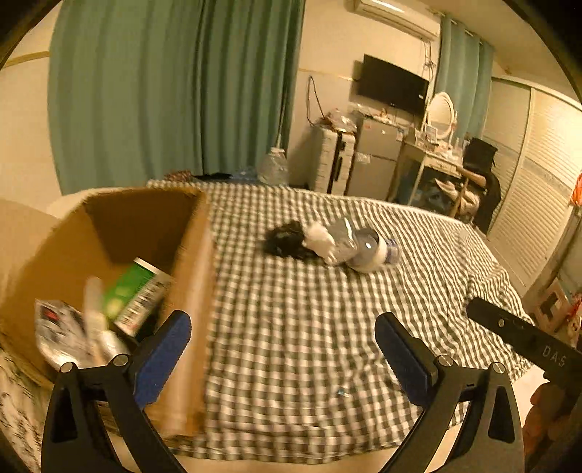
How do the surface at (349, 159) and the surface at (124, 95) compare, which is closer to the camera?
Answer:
Going with the surface at (124, 95).
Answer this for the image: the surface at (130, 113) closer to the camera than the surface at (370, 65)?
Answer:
Yes
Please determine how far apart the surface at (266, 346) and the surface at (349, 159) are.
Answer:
Straight line: 1.63 meters.
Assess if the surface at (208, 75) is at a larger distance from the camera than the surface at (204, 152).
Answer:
No
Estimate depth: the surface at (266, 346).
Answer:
Around 0.27 meters.
